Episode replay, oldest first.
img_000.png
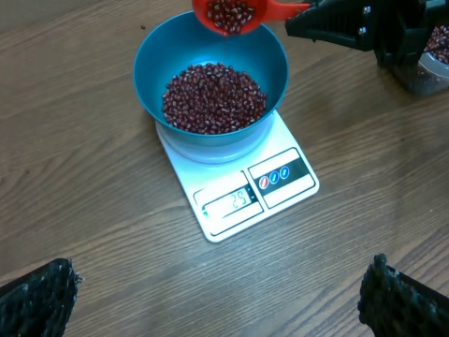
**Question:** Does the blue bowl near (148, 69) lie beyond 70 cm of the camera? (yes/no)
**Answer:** No

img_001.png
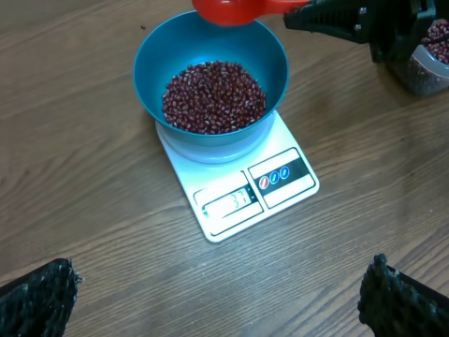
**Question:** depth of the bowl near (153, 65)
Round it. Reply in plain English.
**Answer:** The camera is 35 cm from the bowl near (153, 65).

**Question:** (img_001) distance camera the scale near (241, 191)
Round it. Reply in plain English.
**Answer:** Depth: 36 cm.

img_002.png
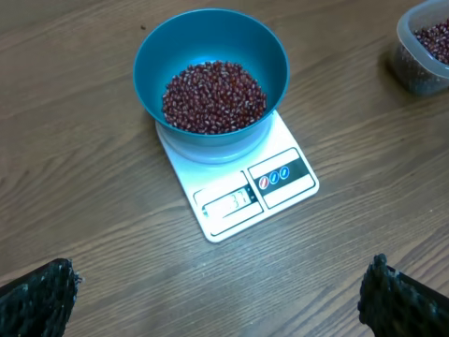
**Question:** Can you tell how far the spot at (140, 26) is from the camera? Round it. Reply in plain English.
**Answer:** That's 48 cm.

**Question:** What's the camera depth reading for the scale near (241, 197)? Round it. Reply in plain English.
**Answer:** 36 cm.

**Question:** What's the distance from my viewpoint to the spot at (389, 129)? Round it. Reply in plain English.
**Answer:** Depth: 42 cm.

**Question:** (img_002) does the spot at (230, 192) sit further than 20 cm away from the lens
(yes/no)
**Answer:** Yes

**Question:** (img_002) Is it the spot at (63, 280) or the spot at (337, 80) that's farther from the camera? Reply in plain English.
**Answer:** The more distant is the spot at (337, 80).

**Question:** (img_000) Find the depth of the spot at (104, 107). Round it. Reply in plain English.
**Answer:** Roughly 43 cm.

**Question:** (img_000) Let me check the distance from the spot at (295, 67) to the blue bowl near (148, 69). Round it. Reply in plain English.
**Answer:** I get 22 cm.

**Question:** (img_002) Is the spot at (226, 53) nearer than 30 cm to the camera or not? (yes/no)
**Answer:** No

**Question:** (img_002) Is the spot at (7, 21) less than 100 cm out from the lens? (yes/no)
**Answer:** Yes

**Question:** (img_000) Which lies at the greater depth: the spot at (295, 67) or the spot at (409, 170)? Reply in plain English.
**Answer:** Farther: the spot at (295, 67)

